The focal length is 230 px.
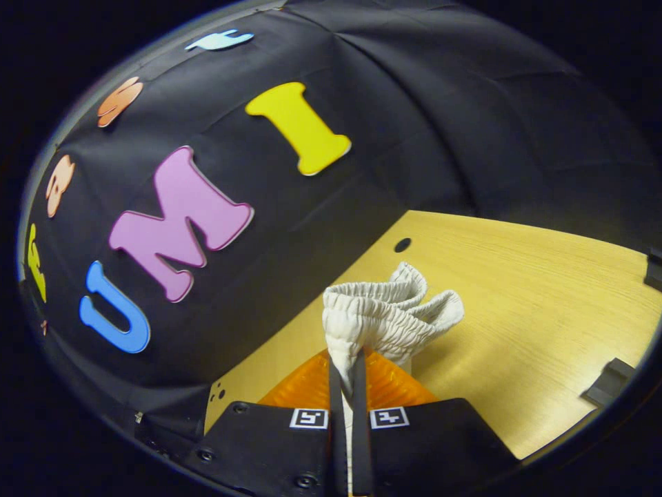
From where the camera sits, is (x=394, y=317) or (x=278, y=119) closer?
(x=394, y=317)

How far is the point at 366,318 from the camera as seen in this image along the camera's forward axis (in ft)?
0.390

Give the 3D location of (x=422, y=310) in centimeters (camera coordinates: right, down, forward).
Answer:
(7.0, 5.4, 15.3)

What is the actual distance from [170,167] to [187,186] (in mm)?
83

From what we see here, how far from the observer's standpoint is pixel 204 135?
0.426 m

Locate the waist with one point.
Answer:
(378, 313)

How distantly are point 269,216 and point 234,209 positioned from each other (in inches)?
3.66

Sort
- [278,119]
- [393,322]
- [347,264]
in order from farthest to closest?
[347,264] → [278,119] → [393,322]

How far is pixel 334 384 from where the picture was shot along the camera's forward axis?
86 mm

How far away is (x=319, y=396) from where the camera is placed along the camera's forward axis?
0.075 metres

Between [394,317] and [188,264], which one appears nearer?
[394,317]

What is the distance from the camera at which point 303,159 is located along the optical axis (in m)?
0.526

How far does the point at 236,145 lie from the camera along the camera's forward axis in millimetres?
464

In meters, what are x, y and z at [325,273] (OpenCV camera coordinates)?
(-0.015, 0.081, 0.637)

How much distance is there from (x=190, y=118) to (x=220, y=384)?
40.03 inches

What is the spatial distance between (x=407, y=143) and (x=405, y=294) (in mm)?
627

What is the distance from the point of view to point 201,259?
1.682 feet

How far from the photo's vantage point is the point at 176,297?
1.640ft
